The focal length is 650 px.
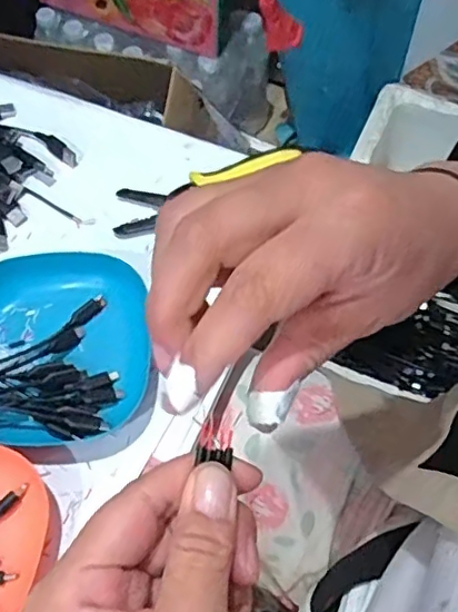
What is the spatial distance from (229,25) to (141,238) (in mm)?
594

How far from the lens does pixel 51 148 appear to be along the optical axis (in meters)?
0.538

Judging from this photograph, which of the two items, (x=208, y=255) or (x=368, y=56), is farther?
(x=368, y=56)

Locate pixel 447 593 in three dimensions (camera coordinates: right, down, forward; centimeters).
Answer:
(9.2, 12.1, 27.5)

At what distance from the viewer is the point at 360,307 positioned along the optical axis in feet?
0.756

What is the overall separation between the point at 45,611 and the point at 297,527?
320 mm

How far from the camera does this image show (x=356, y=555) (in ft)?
1.416

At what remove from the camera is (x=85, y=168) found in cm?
53.6

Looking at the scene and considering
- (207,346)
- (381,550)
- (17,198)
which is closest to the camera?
(207,346)

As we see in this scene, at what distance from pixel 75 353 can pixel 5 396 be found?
0.185 ft

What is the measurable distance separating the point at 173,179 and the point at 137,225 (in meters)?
0.052

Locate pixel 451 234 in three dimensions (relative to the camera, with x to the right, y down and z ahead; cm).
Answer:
(8.1, -2.6, 24.5)

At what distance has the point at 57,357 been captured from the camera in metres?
0.442

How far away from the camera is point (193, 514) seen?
0.672 ft

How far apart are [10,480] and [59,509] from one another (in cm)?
3.6

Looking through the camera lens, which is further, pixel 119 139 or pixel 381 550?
pixel 119 139

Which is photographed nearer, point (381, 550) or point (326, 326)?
point (326, 326)

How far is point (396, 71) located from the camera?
850 mm

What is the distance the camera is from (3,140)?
536 mm

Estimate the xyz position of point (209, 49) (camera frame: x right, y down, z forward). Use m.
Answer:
(-0.031, -0.384, 0.984)

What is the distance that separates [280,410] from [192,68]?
34.77 inches

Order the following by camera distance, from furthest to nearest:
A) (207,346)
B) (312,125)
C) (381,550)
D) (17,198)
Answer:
(312,125), (17,198), (381,550), (207,346)

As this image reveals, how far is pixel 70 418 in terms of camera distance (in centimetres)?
41.5
